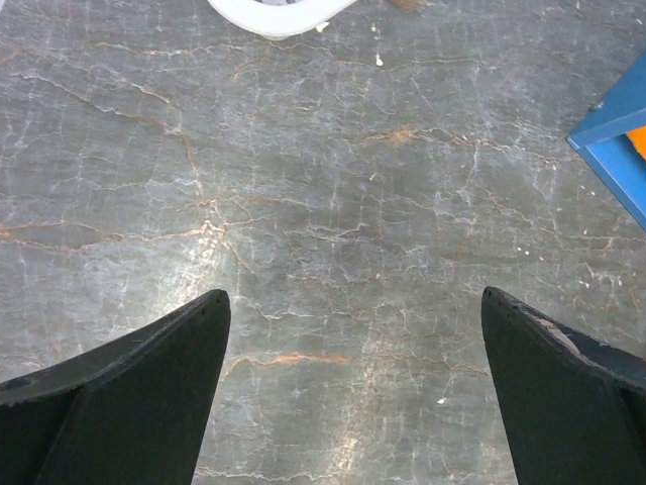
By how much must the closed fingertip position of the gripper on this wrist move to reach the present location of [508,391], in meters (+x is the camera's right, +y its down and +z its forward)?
(0.042, 0.023, -0.031)

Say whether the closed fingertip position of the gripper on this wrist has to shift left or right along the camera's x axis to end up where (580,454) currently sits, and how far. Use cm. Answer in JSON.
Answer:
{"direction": "right", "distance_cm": 3.8}

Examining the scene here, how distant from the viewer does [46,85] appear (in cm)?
29.3

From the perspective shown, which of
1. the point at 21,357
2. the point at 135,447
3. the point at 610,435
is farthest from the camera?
the point at 21,357

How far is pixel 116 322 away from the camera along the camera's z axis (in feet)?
0.970

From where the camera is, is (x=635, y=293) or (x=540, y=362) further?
(x=635, y=293)

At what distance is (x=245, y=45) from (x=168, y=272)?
0.538ft

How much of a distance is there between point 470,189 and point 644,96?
12.9 cm

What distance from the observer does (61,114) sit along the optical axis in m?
0.293

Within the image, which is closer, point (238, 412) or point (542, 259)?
point (238, 412)

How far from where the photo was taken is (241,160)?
0.306 metres

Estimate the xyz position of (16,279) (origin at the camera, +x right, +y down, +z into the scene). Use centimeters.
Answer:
(-19.2, 2.3, 28.9)

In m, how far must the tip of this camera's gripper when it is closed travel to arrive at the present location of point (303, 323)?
0.167

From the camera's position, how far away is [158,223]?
0.299 meters

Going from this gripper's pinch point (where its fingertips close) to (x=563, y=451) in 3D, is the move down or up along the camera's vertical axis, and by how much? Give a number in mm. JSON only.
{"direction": "down", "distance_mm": 24}

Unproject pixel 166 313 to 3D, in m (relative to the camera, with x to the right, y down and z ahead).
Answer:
(-0.104, 0.047, 0.299)

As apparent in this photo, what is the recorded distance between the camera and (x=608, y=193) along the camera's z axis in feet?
1.113

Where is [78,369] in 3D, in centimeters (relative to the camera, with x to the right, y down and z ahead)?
(-4.7, 2.4, 8.7)

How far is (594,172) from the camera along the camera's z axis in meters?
0.338

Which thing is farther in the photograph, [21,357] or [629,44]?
[629,44]

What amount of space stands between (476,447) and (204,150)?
296mm

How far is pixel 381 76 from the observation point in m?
0.318

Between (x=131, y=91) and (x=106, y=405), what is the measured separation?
0.268m

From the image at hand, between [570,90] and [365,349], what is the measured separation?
0.864ft

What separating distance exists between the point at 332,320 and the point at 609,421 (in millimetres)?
248

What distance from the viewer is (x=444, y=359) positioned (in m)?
0.321

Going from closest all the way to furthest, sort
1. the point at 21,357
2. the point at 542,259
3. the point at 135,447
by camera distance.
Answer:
1. the point at 135,447
2. the point at 21,357
3. the point at 542,259
